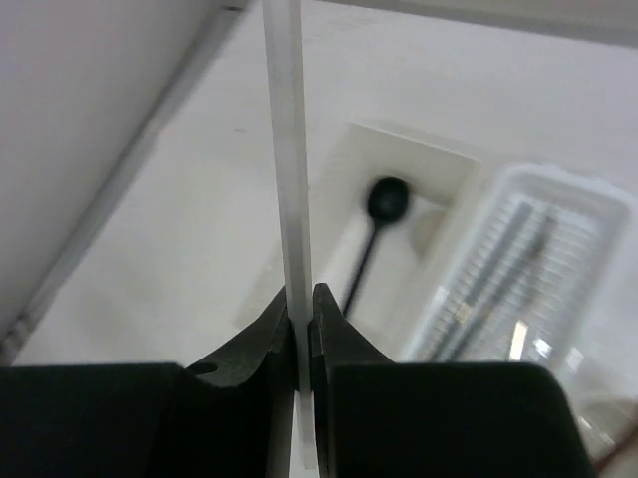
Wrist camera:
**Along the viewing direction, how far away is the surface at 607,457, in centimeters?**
23.6

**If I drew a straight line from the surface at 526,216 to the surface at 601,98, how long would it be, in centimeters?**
13.4

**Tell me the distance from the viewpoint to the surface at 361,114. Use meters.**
0.458

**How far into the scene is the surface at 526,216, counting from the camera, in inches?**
13.6

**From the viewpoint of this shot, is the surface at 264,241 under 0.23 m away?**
No

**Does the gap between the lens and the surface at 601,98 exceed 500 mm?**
No

